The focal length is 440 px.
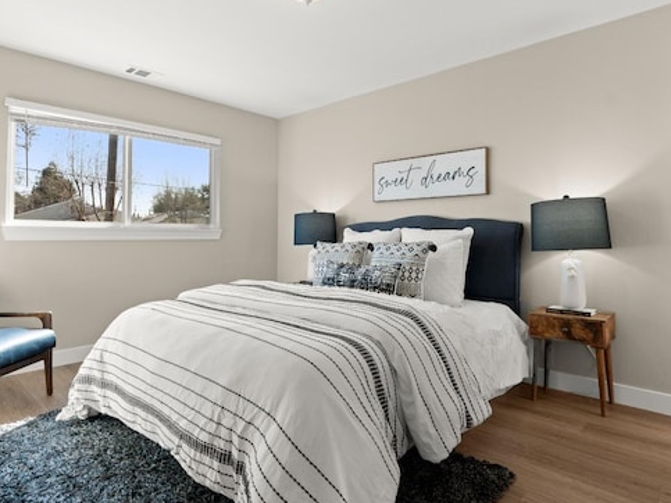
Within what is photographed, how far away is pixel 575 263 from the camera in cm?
287

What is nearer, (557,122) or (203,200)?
(557,122)

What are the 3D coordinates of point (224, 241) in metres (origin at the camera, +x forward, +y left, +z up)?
(4.67, 1.19, 0.11)

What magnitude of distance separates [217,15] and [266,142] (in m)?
2.28

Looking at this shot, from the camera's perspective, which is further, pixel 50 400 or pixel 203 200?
pixel 203 200

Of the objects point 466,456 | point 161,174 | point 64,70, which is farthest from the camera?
point 161,174

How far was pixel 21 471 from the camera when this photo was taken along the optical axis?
1948 millimetres

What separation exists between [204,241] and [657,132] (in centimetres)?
383

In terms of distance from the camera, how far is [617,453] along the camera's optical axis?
2.27 meters

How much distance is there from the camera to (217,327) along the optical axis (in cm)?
198

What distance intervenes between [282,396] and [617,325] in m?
2.48

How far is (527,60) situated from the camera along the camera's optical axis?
3.27m

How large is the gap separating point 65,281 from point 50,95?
4.98 feet

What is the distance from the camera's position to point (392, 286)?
2805 mm

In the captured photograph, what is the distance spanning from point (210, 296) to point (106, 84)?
243cm

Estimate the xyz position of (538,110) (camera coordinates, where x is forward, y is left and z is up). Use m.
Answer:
(3.23, -1.48, 1.03)

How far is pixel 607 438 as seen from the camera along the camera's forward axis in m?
2.44

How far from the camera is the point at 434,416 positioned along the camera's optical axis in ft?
5.99

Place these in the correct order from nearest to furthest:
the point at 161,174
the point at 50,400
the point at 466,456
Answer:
the point at 466,456
the point at 50,400
the point at 161,174

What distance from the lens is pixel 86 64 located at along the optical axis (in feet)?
11.6

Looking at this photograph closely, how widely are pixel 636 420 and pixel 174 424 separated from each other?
259 cm

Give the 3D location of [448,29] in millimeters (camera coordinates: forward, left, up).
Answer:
(3024, -776, 1536)
